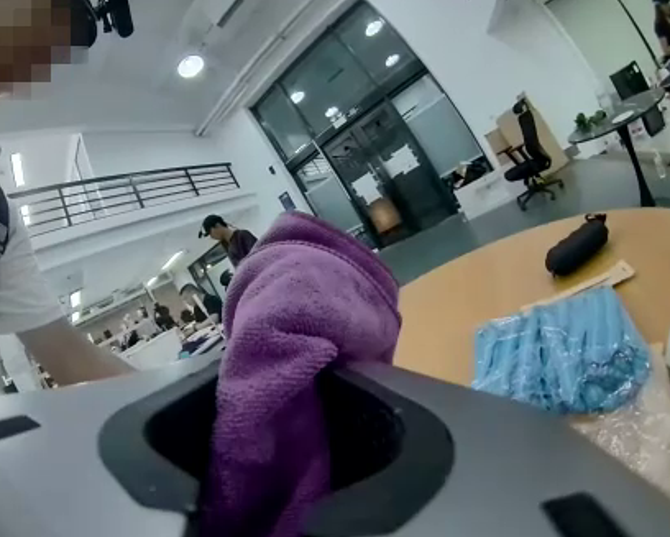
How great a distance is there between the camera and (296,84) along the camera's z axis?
4.191 metres

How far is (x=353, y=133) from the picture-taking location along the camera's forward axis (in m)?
4.324

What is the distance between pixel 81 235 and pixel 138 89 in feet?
10.210

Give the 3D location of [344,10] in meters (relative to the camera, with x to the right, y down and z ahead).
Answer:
(0.442, -4.708, 3.194)

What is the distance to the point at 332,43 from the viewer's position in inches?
141.68

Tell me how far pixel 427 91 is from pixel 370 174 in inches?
71.87

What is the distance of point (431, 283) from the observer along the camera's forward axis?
821 mm

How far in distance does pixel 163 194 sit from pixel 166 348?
3.610 meters

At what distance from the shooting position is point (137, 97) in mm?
3064

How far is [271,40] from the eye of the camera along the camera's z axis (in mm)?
3356

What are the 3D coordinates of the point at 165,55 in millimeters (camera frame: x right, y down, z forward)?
(-2835, -3723, 2667)

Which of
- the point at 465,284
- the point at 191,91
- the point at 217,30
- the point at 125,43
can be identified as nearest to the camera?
the point at 465,284

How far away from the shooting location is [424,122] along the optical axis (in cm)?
384.3

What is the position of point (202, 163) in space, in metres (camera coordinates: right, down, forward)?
(-2.903, -2.321, 4.642)

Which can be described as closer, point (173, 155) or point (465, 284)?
point (465, 284)

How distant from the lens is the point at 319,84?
13.346 feet

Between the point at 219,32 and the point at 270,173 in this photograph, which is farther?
the point at 270,173

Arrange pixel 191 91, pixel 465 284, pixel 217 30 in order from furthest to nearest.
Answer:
pixel 191 91 → pixel 217 30 → pixel 465 284

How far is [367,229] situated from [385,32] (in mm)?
3730

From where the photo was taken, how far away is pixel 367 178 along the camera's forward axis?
461.8 centimetres

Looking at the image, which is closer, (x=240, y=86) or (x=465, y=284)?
(x=465, y=284)

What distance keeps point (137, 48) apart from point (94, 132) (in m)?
1.780

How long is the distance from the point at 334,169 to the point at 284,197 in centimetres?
119.7
